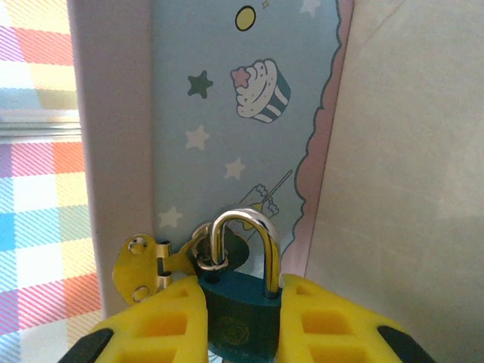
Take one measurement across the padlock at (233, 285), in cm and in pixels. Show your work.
Physical size ~ 2.1 cm
Opposite edges: (202, 288), (278, 283)
Size in the image = sqrt((278 - 202)**2 + (288 - 283)**2) = 76 px
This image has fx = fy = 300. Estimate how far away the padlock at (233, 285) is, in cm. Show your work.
Depth = focal length * physical size / size in the image = 300 * 2.1 / 76 = 8.3 cm
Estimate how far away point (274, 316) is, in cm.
7.6
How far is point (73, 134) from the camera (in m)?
0.78
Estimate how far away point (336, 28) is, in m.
0.09
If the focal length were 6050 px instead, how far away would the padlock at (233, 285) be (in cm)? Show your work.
Depth = focal length * physical size / size in the image = 6050 * 2.1 / 76 = 167.2 cm
